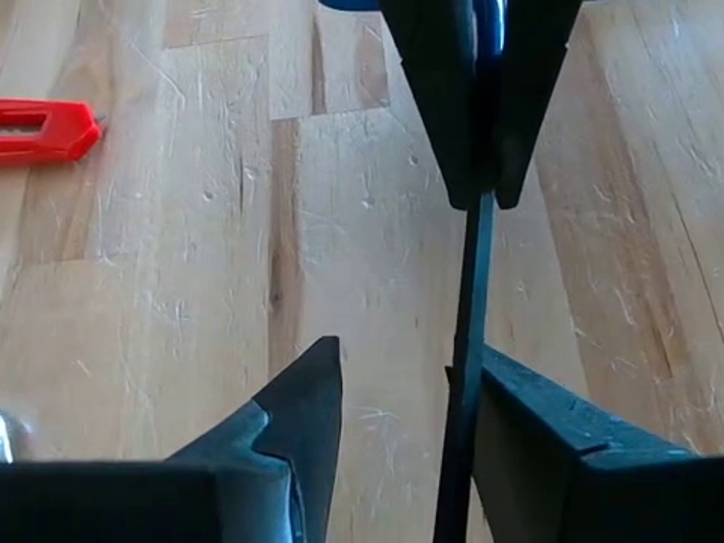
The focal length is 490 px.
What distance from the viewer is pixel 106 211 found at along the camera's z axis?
16.6 centimetres

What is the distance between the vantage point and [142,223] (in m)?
0.163

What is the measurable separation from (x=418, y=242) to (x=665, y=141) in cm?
8.6

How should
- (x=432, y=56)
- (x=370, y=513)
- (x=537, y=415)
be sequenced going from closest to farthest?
(x=537, y=415)
(x=432, y=56)
(x=370, y=513)

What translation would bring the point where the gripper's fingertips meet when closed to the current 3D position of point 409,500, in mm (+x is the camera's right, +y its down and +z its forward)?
(3, 40, 16)

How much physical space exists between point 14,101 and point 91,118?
31mm

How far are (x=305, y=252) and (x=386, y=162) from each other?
0.041 meters

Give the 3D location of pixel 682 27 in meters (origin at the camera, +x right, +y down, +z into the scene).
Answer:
(0.112, -0.086, 0.172)

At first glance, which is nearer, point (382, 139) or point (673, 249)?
point (673, 249)

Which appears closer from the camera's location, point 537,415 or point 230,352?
point 537,415

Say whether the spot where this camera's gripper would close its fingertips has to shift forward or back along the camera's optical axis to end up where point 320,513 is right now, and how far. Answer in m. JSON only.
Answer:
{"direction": "back", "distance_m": 0.030}

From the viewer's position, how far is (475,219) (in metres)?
0.107

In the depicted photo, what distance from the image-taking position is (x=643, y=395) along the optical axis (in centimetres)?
12.9

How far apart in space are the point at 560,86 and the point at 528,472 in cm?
14.1

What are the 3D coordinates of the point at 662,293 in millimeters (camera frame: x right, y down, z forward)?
(85, 6, 139)

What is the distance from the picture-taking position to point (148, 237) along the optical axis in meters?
0.160

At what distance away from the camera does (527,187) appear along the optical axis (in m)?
0.154

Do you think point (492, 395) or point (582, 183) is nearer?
point (492, 395)

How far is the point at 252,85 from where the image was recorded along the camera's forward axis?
0.180 metres

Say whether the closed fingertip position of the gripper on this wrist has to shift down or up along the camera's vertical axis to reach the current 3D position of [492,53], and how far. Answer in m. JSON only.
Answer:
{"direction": "up", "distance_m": 0.059}

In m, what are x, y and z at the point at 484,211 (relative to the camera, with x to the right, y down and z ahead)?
(0.027, -0.013, 0.106)

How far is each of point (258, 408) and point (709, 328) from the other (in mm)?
127

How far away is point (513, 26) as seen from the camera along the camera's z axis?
0.083 metres

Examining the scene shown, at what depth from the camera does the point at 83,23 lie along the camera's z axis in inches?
7.89

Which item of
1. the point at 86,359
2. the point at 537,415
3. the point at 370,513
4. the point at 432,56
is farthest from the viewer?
the point at 86,359

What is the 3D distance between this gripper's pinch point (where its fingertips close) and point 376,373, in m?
0.031

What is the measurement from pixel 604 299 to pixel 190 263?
0.411 feet
